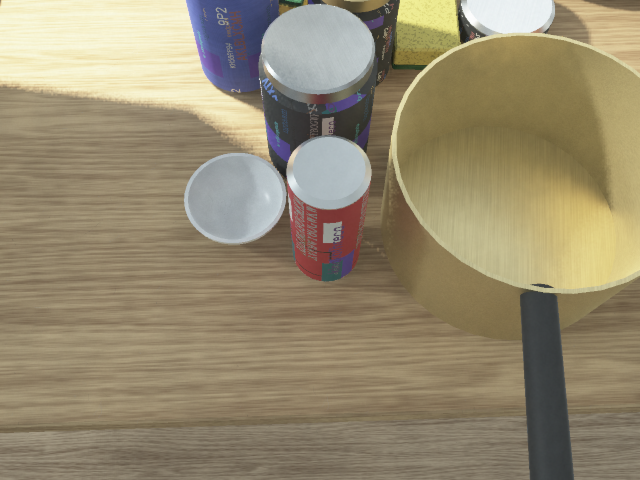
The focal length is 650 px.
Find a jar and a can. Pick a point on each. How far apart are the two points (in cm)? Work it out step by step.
Jar: pixel (316, 79), depth ≈ 43.2 cm
Can: pixel (327, 205), depth ≈ 39.3 cm
Gap in the image plane ≈ 8.6 cm
Depth gap = 43.2 - 39.3 = 3.9 cm
Total distance = sqrt(gap in the image plane^2 + depth gap^2) = sqrt(8.6^2 + 3.9^2) = 9.4 cm
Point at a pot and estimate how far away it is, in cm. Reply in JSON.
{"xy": [518, 203], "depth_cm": 53.8}
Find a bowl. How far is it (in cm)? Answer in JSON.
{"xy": [235, 198], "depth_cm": 53.8}
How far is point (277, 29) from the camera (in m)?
0.45
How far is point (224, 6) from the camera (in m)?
0.48
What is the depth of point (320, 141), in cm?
40.8
